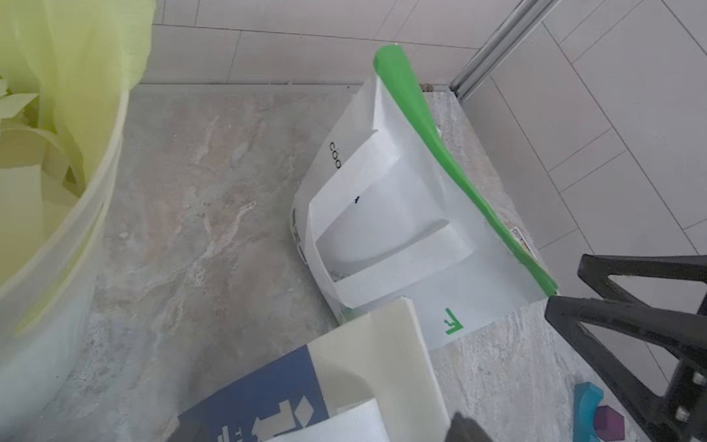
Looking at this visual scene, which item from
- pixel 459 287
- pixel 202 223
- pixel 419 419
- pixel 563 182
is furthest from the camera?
pixel 563 182

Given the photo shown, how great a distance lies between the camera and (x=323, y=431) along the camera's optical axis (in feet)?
0.77

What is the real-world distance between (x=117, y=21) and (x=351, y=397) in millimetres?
209

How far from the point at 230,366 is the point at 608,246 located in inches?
22.21

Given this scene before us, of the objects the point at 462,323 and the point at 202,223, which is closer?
the point at 462,323

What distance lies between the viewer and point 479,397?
55.0cm

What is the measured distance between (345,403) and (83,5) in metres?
0.23

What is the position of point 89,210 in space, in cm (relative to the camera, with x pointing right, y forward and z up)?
(-9.7, 15.5, 0.4)

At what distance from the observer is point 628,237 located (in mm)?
651

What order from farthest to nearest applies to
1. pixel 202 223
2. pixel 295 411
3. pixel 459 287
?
pixel 202 223 > pixel 459 287 > pixel 295 411

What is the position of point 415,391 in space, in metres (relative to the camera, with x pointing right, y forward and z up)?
(0.029, 0.221, -0.077)

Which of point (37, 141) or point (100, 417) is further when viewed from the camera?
point (100, 417)

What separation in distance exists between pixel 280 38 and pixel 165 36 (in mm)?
145

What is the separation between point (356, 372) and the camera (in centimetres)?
24.6

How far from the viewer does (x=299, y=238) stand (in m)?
0.48

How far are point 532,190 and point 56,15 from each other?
0.72 metres

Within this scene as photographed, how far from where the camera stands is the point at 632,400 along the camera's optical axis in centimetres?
23.9

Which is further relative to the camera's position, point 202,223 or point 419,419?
point 202,223

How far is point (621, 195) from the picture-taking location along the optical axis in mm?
648

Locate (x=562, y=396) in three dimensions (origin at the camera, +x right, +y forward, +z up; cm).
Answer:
(27.4, 61.2, -21.4)

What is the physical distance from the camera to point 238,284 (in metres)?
0.47

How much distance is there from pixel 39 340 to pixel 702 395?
0.979 ft

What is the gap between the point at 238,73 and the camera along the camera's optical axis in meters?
0.58
